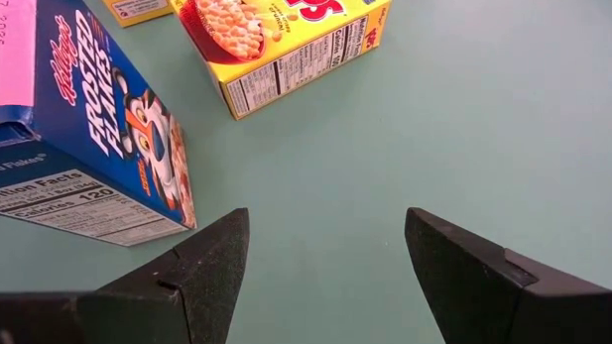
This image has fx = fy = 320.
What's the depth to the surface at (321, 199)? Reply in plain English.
0.19 m or so.

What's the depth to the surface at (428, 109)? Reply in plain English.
0.22 m or so.

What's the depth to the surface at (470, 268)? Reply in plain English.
0.07 m or so.

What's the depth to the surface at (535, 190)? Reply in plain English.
0.19 m or so.

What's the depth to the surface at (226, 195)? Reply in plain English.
0.19 m or so.

